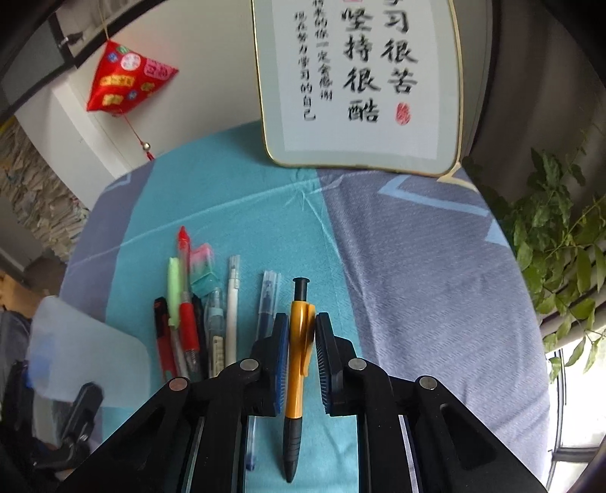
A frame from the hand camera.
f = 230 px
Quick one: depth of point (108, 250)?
It's about 232 mm away.
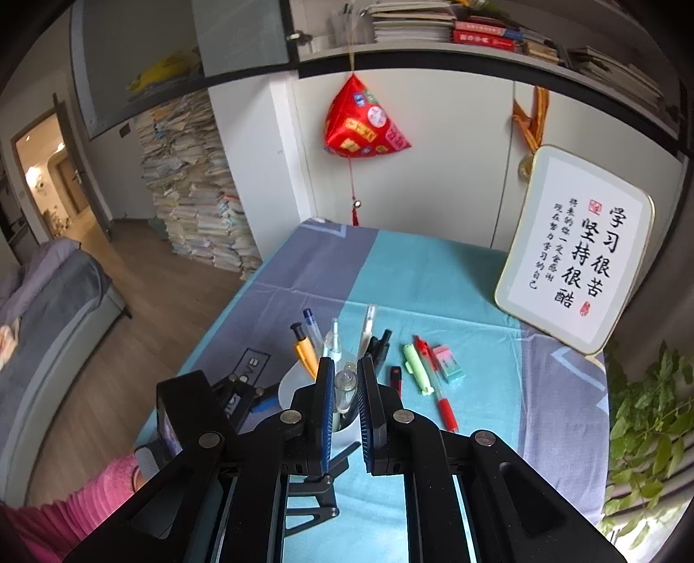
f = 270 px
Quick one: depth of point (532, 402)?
It's about 235 mm away.
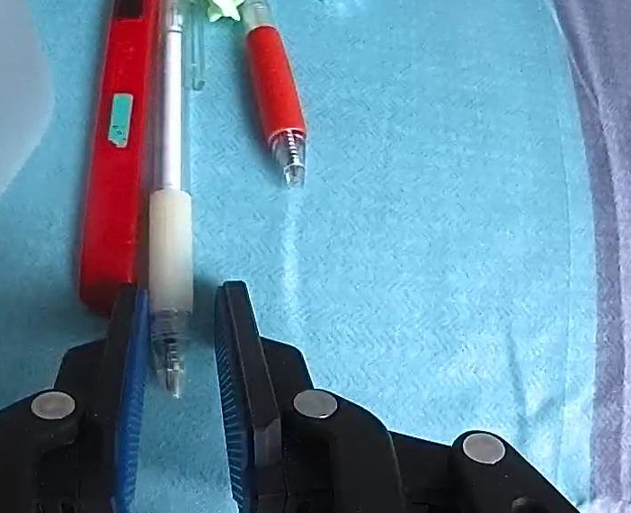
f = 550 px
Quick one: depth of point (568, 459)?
It's about 128 mm away.
